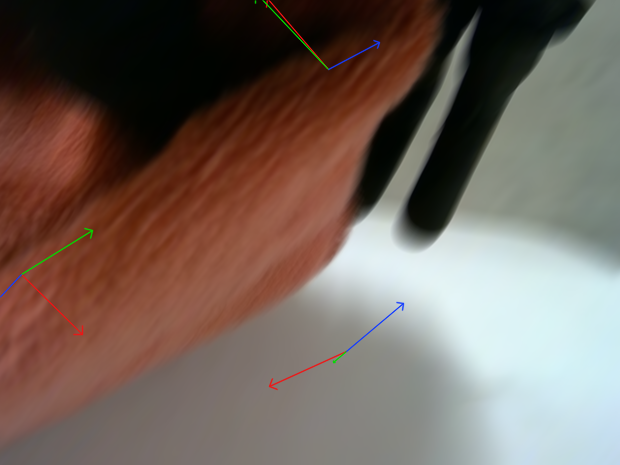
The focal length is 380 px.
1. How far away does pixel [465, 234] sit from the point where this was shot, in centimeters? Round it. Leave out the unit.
45
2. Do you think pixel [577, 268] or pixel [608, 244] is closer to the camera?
pixel [577, 268]
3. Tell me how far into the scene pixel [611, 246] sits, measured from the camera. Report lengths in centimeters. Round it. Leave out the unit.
53
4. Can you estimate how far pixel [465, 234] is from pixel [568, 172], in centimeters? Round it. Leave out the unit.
19
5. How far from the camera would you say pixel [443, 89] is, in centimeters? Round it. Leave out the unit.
49
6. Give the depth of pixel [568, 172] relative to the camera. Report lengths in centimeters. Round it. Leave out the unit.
51
